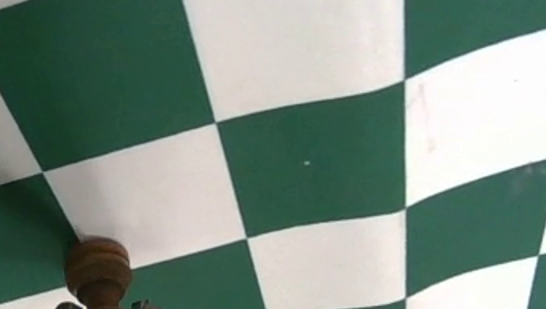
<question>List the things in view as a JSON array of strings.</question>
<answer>["green and white chessboard", "brown wooden chess piece", "dark gripper tips"]</answer>
<question>How much distance separates the camera from pixel (x=55, y=228)?</question>
<answer>14.9cm</answer>
<question>From this vantage point, how far off is the board at (x=297, y=37)?</question>
<answer>13.2cm</answer>
<question>Please tell me the depth of pixel (x=482, y=39) as seen from the camera.</question>
<answer>14.3cm</answer>
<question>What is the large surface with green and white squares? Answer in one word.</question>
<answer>Chessboard</answer>
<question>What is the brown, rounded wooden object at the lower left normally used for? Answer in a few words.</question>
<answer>playing chess, as a game piece</answer>
<question>Which is the far one, pixel (x=85, y=48) or pixel (x=263, y=148)?</question>
<answer>pixel (x=263, y=148)</answer>
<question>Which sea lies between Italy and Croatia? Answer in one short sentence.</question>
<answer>The Adriatic Sea lies between Italy and Croatia.</answer>
